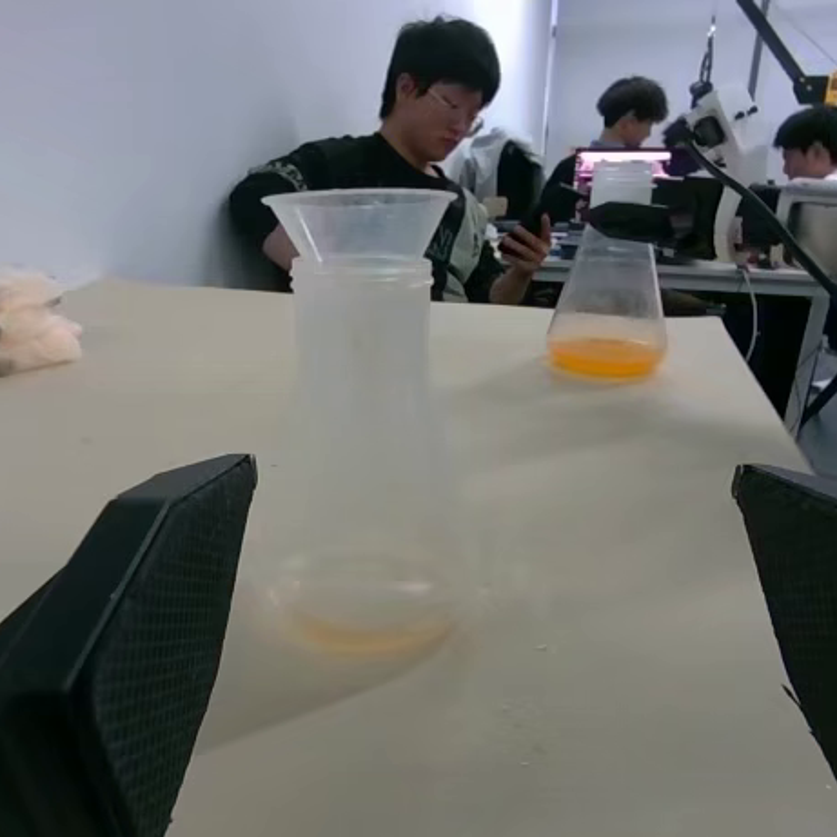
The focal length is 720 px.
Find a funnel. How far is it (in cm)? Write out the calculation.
Location: (369, 222)
Edge pixels: (284, 226), (438, 223)
Size in pixels = sqrt((438 - 284)^2 + (226 - 223)^2) = 154 px
Physical size: about 4.4 cm
Depth = focal length * physical size / size in pixels = 720 * 4.4 / 154 = 20.6 cm
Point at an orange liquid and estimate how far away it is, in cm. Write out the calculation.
Location: (583, 354)
Edge pixels: (551, 357), (663, 357)
Size in pixels = 663 - 551 = 112 px
Physical size: about 7.9 cm
Depth = focal length * physical size / size in pixels = 720 * 7.9 / 112 = 50.8 cm
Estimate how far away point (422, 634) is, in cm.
25.3
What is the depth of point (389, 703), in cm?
22.2
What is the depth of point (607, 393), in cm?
53.4
